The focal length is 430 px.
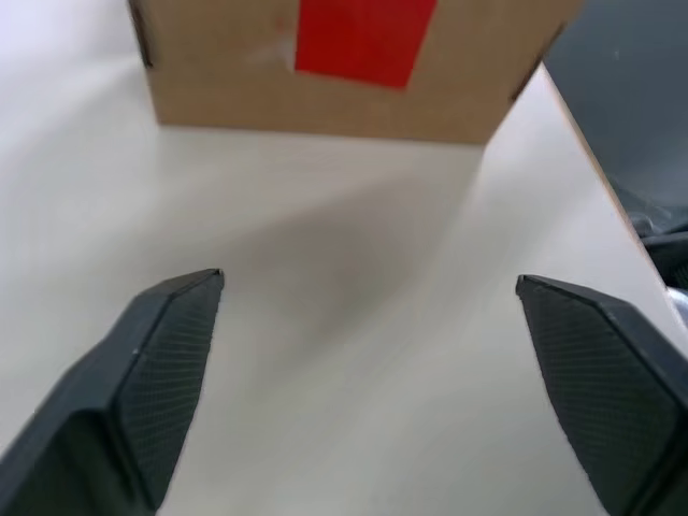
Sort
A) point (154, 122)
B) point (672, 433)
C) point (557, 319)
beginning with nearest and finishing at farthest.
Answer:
point (672, 433), point (557, 319), point (154, 122)

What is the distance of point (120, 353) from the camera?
0.202 ft

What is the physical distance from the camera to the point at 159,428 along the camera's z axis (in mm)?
67

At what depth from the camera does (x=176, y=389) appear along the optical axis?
0.073 meters

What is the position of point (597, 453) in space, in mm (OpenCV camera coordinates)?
(43, 33, 72)

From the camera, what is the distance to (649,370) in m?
0.061

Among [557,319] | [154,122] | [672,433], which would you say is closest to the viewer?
[672,433]

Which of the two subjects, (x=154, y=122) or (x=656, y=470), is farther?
(x=154, y=122)

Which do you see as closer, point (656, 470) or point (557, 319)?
point (656, 470)

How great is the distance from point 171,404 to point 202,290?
2.5 cm

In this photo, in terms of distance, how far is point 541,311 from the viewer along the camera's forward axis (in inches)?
3.67

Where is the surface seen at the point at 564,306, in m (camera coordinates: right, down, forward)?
(0.043, 0.009, 0.083)

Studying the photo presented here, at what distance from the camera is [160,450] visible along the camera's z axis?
6.6cm

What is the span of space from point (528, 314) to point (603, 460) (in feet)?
0.121

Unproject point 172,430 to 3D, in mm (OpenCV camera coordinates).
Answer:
(-29, 29, 71)

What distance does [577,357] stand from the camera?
78 millimetres

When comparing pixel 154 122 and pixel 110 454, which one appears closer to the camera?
pixel 110 454

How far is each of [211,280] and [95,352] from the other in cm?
3.4

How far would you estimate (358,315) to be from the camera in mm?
136

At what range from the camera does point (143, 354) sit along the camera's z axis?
2.47 inches

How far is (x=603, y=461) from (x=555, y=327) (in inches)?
1.02
